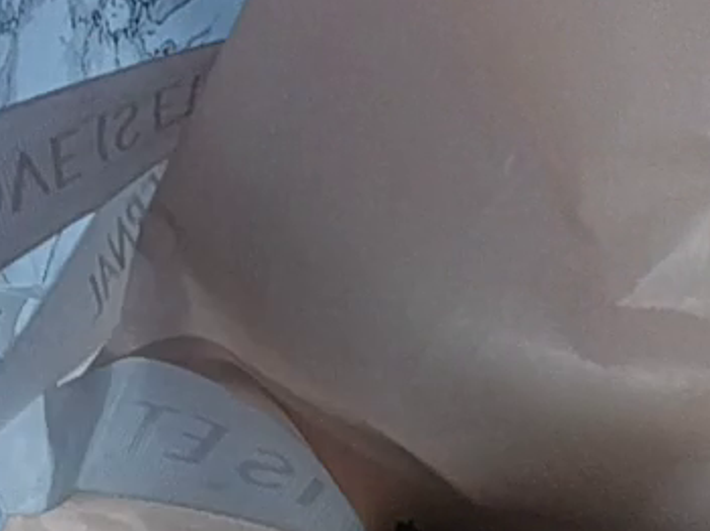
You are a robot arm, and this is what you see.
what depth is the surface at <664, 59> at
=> 3.4 inches
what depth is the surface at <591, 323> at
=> 3.3 inches
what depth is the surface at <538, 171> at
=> 3.7 inches
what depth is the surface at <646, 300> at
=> 3.1 inches
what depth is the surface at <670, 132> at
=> 3.3 inches
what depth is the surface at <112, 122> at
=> 5.0 inches
